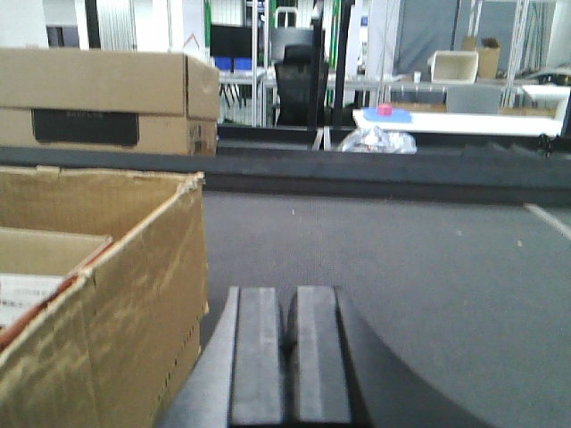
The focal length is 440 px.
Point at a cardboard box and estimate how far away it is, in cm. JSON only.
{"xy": [87, 100], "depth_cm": 96.4}
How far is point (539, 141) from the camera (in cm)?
173.0
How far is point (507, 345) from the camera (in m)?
0.487
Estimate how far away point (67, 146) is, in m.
0.996
